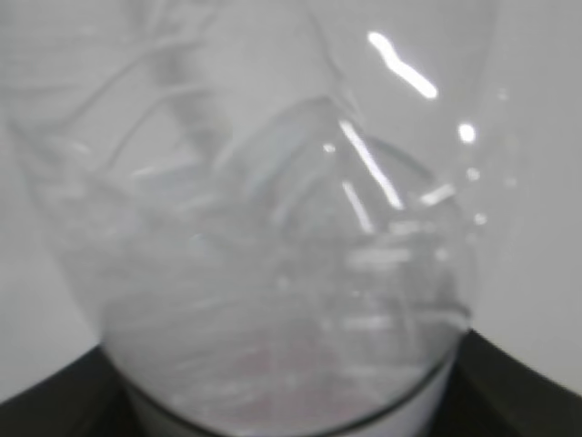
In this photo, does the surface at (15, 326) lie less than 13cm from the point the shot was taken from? no
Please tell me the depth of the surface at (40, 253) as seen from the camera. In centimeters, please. 23.2cm
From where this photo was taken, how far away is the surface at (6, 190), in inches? 8.8in
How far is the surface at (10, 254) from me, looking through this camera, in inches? 8.5in
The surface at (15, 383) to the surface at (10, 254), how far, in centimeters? 5.9cm
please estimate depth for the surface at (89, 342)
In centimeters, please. 24.8cm
